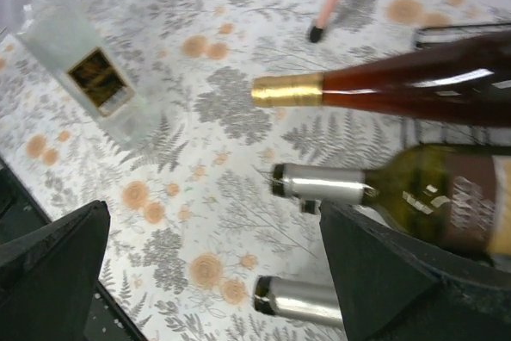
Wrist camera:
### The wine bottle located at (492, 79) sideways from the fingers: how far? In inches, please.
Right by 7.6 in

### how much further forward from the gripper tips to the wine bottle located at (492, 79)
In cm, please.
12.6 cm

